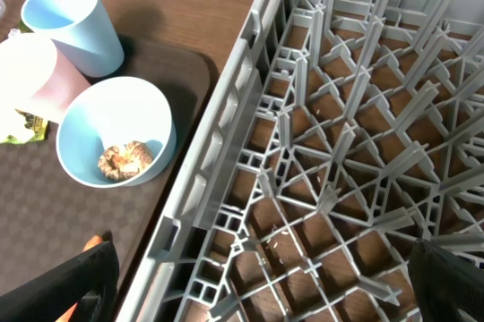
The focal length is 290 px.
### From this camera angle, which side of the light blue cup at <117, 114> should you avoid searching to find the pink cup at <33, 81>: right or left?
right

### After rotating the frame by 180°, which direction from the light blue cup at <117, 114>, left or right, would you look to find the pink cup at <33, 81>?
right

